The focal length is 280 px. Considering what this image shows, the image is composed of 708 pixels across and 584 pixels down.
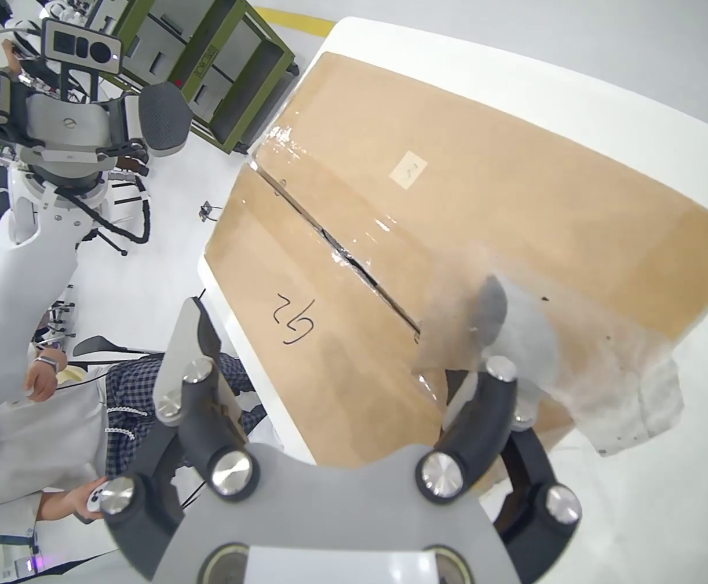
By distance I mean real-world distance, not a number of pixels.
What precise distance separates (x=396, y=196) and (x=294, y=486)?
0.163m

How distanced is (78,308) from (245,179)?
12.590 feet

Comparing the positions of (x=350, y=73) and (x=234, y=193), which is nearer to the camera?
(x=350, y=73)

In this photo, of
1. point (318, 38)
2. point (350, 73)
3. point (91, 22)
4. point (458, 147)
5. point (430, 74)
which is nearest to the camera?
point (458, 147)

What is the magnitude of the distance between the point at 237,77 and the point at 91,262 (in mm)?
2648

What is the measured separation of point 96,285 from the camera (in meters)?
2.581

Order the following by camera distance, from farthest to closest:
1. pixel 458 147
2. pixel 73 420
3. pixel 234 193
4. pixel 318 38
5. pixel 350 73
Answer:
1. pixel 318 38
2. pixel 73 420
3. pixel 234 193
4. pixel 350 73
5. pixel 458 147

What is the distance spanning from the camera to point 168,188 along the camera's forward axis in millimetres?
2063

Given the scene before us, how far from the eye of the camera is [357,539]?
51 millimetres

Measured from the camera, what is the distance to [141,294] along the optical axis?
2.038 meters

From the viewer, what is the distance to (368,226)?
187mm

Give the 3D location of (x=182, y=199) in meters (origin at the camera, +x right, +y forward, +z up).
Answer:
(-1.234, 1.910, 0.658)

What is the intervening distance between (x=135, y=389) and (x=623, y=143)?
1162 millimetres

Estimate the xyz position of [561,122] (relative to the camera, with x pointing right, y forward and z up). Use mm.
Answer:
(209, 262, 170)

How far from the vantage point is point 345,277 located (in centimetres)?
19.6

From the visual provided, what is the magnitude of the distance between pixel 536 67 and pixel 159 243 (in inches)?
94.75

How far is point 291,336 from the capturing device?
219 mm

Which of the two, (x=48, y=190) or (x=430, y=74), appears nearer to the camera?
(x=48, y=190)

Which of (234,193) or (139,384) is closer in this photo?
(234,193)

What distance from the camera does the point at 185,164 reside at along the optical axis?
197.7cm

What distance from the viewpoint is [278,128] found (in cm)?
25.1

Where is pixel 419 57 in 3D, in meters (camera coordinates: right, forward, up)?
(0.090, 0.365, 0.328)

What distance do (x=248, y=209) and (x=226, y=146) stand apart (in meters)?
1.511
